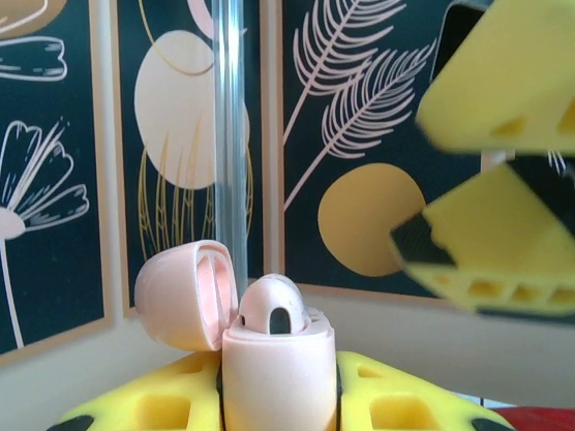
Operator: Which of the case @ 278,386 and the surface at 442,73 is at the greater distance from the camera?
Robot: the surface at 442,73
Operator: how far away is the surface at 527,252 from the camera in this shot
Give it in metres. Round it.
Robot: roughly 0.13 metres
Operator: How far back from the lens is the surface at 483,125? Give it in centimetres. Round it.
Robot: roughly 8 centimetres
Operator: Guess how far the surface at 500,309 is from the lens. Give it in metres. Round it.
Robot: roughly 0.14 metres
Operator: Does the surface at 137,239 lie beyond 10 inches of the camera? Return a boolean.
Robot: true
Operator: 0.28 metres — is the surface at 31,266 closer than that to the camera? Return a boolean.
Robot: false
